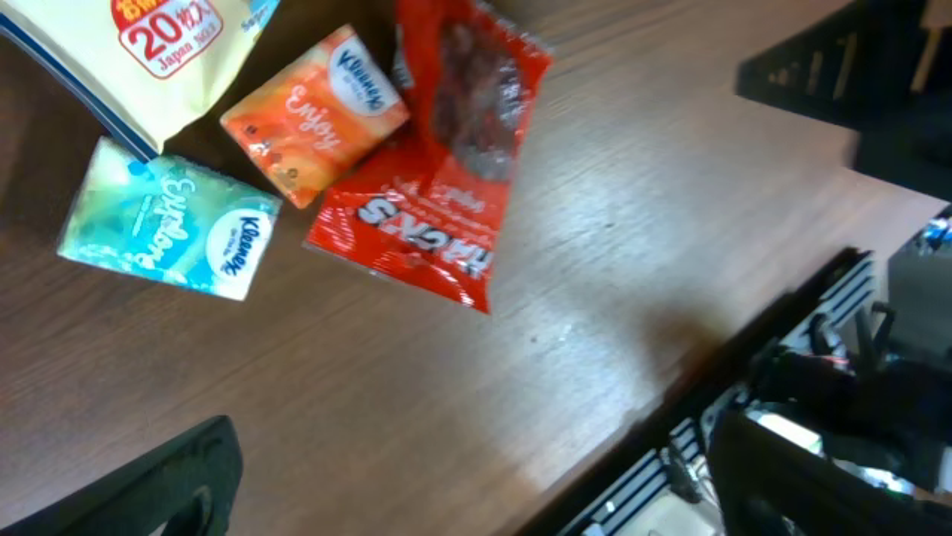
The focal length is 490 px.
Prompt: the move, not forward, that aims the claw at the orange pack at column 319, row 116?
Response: To face the orange pack at column 319, row 116 head-on, the hand should translate 75 millimeters to the left and 36 millimeters up.

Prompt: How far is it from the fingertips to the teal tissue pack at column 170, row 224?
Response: The separation between the fingertips and the teal tissue pack at column 170, row 224 measures 182 millimeters.

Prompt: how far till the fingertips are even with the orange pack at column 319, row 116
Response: The approach-axis offset between the TCP and the orange pack at column 319, row 116 is 166 millimeters.

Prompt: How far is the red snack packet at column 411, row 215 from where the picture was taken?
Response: The range from the camera to the red snack packet at column 411, row 215 is 241 millimeters.

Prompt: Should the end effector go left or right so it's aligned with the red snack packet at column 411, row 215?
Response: Relative to the gripper, the red snack packet at column 411, row 215 is on the left.

